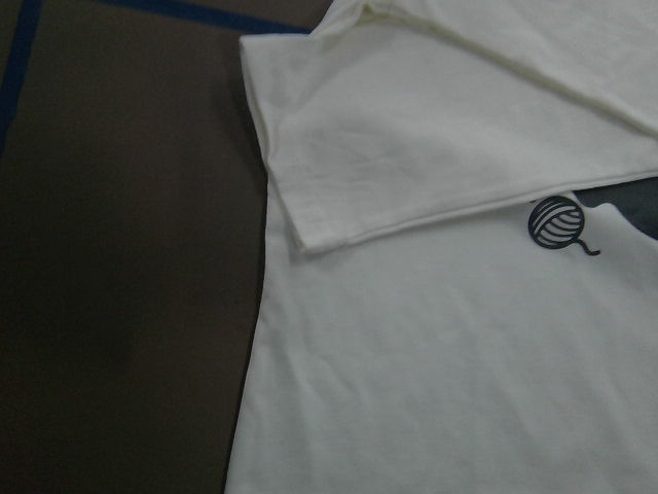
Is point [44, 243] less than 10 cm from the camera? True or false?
False
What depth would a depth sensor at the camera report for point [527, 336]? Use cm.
About 26.1 cm
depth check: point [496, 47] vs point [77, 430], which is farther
Point [496, 47]
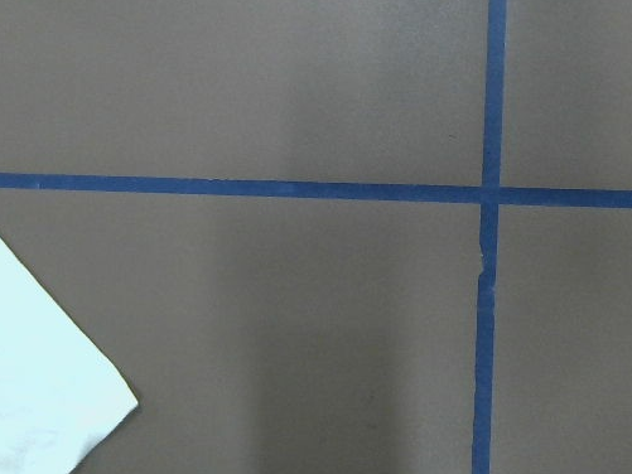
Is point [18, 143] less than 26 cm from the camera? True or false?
False
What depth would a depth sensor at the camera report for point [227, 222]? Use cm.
About 36.5 cm
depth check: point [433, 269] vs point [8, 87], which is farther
Point [8, 87]
